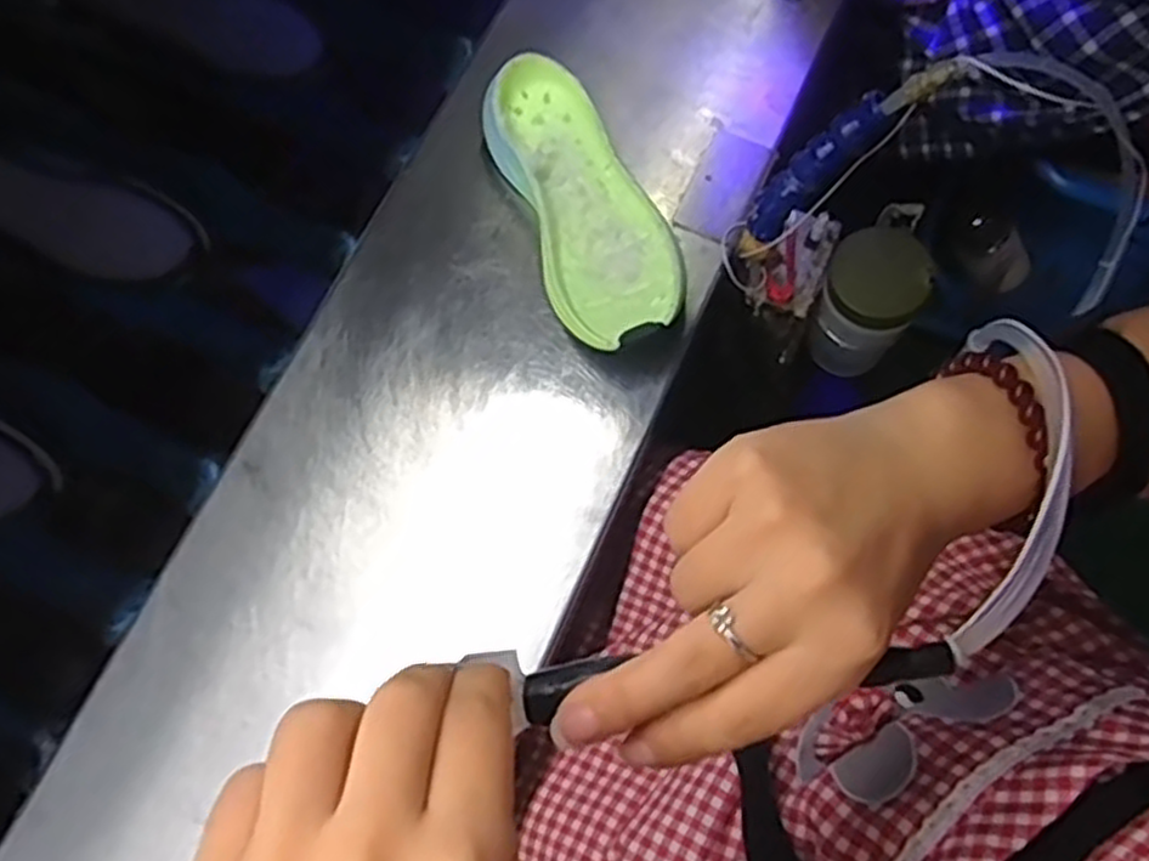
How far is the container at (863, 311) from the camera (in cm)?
68.1
